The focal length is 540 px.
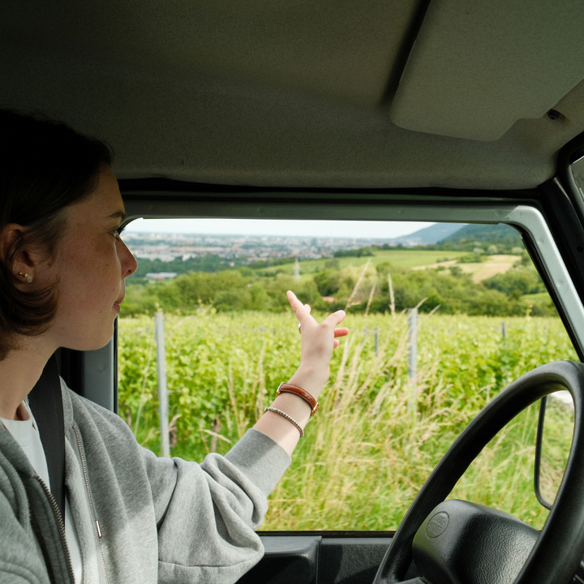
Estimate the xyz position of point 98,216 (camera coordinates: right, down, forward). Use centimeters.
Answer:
(-42, -16, 116)

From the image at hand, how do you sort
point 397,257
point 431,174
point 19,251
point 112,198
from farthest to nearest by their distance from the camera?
point 397,257 > point 431,174 > point 112,198 > point 19,251

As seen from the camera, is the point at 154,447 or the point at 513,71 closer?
the point at 513,71

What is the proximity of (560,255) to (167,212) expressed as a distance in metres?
1.14

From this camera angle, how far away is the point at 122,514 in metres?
1.17

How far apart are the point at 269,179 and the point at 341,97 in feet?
0.94

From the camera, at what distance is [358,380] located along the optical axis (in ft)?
11.6

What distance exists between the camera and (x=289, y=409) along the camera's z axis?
141 cm

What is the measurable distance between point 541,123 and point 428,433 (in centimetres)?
258

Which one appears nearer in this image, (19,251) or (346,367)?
(19,251)

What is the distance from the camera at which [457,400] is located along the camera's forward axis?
4.00 m

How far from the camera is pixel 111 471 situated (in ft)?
4.00

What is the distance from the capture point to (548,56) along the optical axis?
105 centimetres

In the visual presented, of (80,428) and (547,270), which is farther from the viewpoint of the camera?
(547,270)

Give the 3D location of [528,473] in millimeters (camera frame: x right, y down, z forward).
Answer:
(1609, 1233, 3645)

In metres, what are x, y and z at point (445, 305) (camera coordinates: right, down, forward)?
(1.91, 0.17, 6.65)

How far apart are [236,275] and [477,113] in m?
5.53

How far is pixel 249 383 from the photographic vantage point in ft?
15.0

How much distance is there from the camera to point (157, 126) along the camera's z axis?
4.50ft

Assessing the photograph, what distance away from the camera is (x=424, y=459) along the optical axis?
3.61 meters

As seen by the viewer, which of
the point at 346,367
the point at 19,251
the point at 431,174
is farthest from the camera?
the point at 346,367

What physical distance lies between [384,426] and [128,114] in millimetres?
2781

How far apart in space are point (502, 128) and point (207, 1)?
2.47 feet
